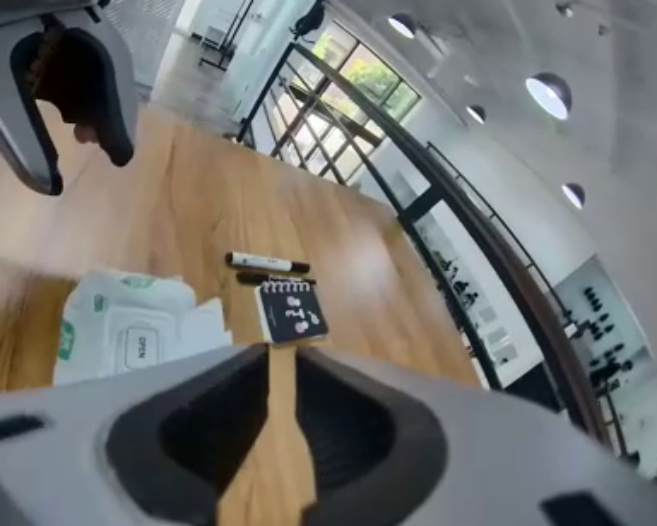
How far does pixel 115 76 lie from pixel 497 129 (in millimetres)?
6988

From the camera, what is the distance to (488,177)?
210.19 inches

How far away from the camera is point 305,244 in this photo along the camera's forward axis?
48.3 centimetres

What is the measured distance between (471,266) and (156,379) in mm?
6438

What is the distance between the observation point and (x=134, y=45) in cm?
134.0

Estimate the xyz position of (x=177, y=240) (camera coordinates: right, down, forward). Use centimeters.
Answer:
(-20.1, -2.5, 30.8)

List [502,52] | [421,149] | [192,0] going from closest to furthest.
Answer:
[421,149]
[192,0]
[502,52]

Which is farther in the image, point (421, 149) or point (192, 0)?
point (192, 0)

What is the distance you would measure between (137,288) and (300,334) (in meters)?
0.212

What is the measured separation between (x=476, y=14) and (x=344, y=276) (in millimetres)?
5091

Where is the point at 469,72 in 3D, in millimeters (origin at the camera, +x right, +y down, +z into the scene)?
(2919, -3534, 4001)

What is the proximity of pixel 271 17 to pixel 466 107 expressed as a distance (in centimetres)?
476.5

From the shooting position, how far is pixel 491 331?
4955 millimetres

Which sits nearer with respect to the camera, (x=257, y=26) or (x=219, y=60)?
(x=257, y=26)

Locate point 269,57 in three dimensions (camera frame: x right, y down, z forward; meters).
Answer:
(-0.488, -1.862, 1.853)

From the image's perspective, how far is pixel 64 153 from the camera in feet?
0.770

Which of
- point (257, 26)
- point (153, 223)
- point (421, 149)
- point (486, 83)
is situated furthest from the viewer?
point (486, 83)

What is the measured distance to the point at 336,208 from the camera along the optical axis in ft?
2.119

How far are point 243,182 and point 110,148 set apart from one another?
367mm

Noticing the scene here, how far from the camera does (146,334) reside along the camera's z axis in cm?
19.2

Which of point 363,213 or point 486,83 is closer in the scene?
point 363,213

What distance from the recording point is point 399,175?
6.477 metres

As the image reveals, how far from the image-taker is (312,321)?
1.233 ft
